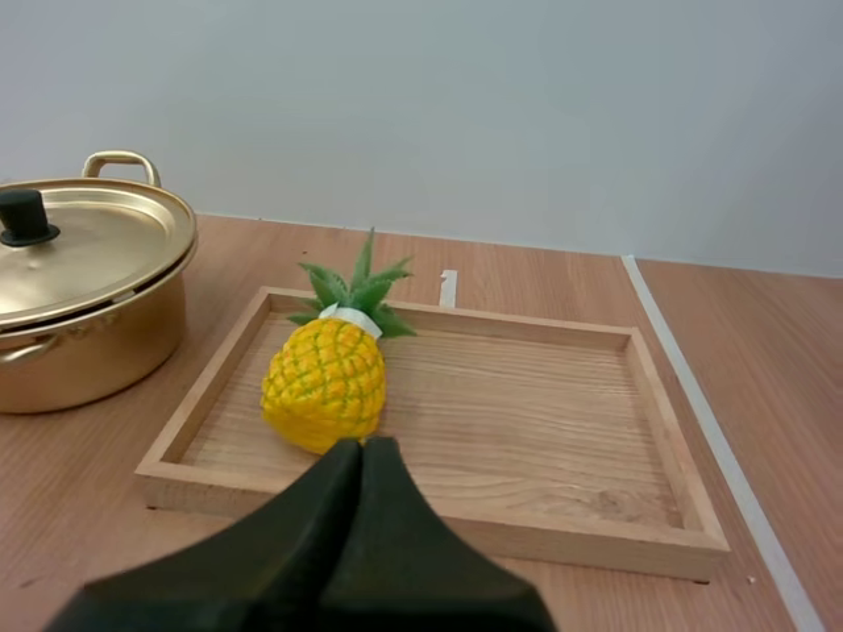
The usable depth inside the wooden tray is 0.016 m.
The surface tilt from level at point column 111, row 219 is 9 degrees.
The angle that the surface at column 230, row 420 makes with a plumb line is 88 degrees.
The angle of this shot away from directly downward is 55 degrees.
